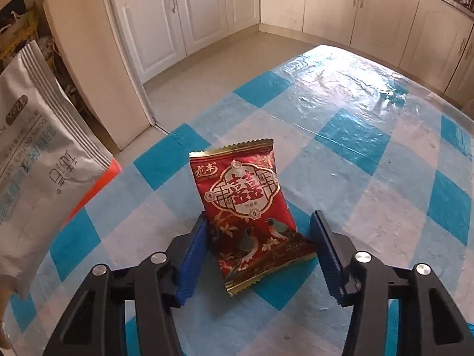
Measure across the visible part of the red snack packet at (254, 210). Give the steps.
Real span ≈ 4.0 cm
Endpoints: (211, 223), (285, 201)
Apparent span = √((285 - 211)² + (223 - 201)²) = 77 px
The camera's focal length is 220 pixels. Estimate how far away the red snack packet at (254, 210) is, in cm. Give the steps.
Depth = focal length · real span / apparent span = 220 · 4.0 / 77 = 11.4 cm
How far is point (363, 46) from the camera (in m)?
1.27
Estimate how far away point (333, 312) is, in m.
0.09
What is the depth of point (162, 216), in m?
0.12
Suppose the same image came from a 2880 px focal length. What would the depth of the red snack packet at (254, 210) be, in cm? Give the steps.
Depth = focal length · real span / apparent span = 2880 · 4.0 / 77 = 149.6 cm
